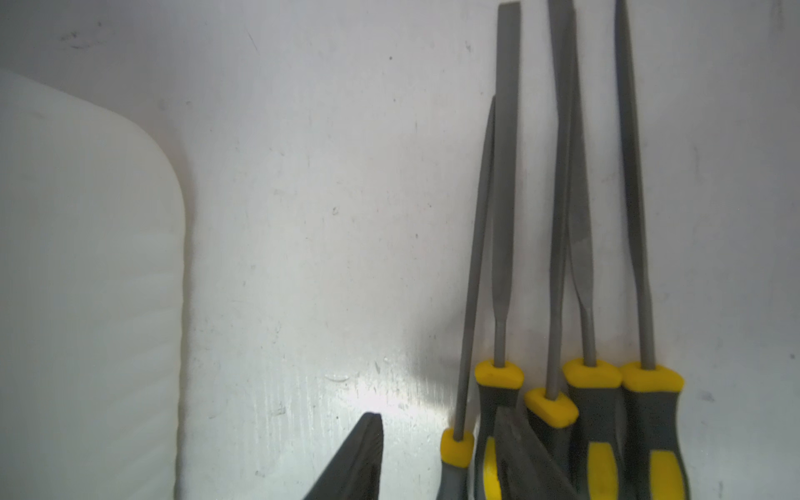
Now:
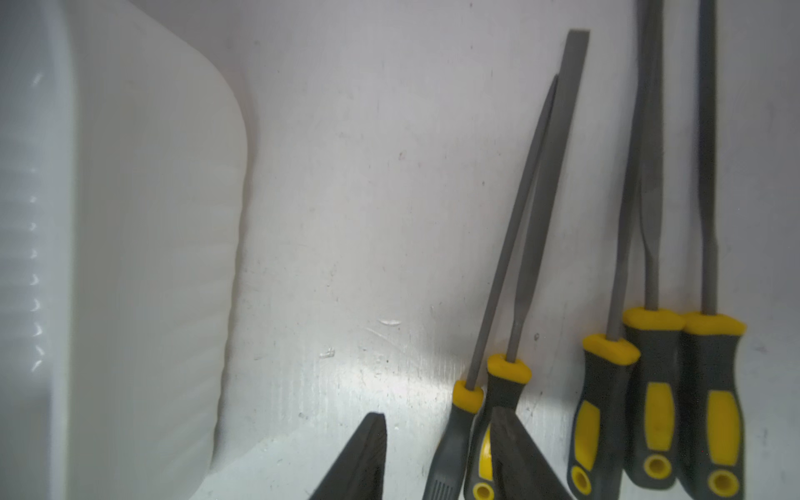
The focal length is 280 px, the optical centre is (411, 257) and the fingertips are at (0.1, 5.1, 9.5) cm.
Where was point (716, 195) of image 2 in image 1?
[646, 244]
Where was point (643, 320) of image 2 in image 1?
[580, 377]
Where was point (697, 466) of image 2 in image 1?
out of view
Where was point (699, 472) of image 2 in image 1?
out of view
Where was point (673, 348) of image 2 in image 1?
[614, 404]
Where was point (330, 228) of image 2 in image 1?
[272, 284]
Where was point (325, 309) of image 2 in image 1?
[273, 366]
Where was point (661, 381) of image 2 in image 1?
[602, 441]
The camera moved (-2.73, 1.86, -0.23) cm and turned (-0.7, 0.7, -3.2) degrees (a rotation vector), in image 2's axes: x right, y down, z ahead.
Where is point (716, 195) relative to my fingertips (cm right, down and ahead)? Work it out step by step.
In image 1: (646, 244)
Lens distortion: small
Corrected for the turn = (646, 244) rotated by (0.7, -0.7, 3.2) degrees = (641, 254)
Parallax in x = 641 - 716 = -75 px
Pixels from centre = 641 - 411 = 230 px
Depth = (focal length * move right - pixels from centre * move ahead) / parallax = (280 * (-2.73) - 230 * (-0.23)) / (-75) = (-764.4 - (-52.9)) / (-75) = -711.5 / (-75) = 9.5 cm
Right of the camera = (x - centre x) * depth / focal length = (716 - 411) * 9.5 / 280 = 10.3 cm
Down from the camera = (y - centre y) * depth / focal length = (195 - 257) * 9.5 / 280 = -2.1 cm
Offset = (right, down, depth) - fingertips = (10.3, -2.1, 9.5) - (0.1, 5.1, 9.5) = (10.2, -7.2, 0.0) cm
If I closed now, would that point be between the fingertips? no
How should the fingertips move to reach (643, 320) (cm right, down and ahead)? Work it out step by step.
In image 1: (580, 377)
Lens distortion: small
Corrected for the turn = (580, 377) rotated by (0.7, -0.7, 3.2) degrees = (568, 381)
Parallax in x = 568 - 643 = -75 px
Pixels from centre = 568 - 411 = 157 px
Depth = (focal length * move right - pixels from centre * move ahead) / parallax = (280 * (-2.73) - 157 * (-0.23)) / (-75) = (-764.4 - (-36.11)) / (-75) = -728.29 / (-75) = 9.7 cm
Right of the camera ≈ 8.1 cm
Down from the camera ≈ 2.0 cm
Offset = (right, down, depth) - fingertips = (8.1, 2.0, 9.7) - (0.1, 5.1, 9.5) = (8.0, -3.1, 0.2) cm
If I closed now, would that point be between the fingertips? no
